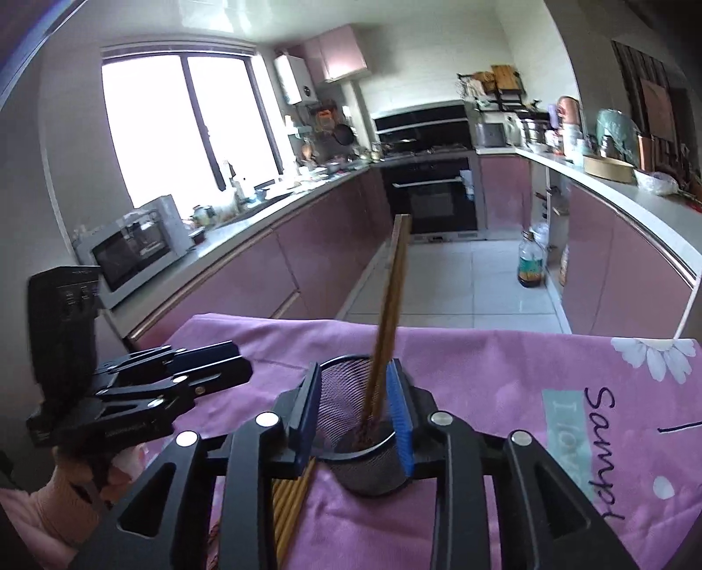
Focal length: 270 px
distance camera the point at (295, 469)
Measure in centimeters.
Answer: 6.0 cm.
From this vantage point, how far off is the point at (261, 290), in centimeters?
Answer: 100.1 cm.
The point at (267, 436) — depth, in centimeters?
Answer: 6.8 cm.
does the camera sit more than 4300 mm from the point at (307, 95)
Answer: No.
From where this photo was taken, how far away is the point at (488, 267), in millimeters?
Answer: 1718 mm.
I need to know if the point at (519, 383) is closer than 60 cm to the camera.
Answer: Yes.
